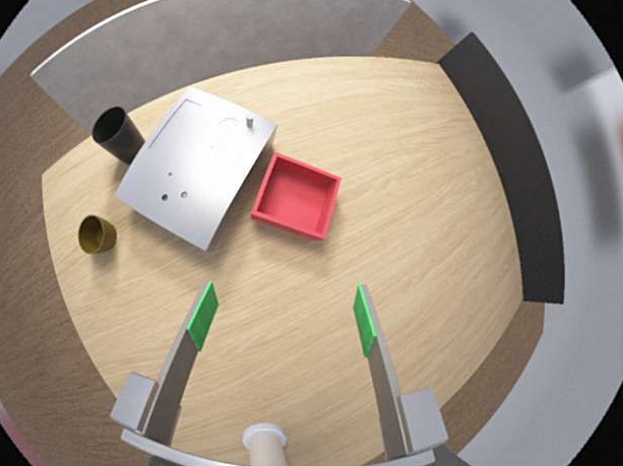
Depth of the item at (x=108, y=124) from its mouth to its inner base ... 4.0 inches
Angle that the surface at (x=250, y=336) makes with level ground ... 0°
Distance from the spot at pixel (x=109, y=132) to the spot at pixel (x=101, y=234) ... 7.2 inches
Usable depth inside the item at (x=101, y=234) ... 2.0 inches
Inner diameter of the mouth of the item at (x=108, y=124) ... 2.6 inches
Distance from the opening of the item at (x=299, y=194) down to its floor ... 1.8 inches
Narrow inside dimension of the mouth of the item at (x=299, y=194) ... 3.7 inches
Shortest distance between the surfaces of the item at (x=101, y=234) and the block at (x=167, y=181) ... 1.9 inches
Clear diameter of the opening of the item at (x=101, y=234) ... 2.4 inches
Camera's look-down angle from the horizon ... 73°
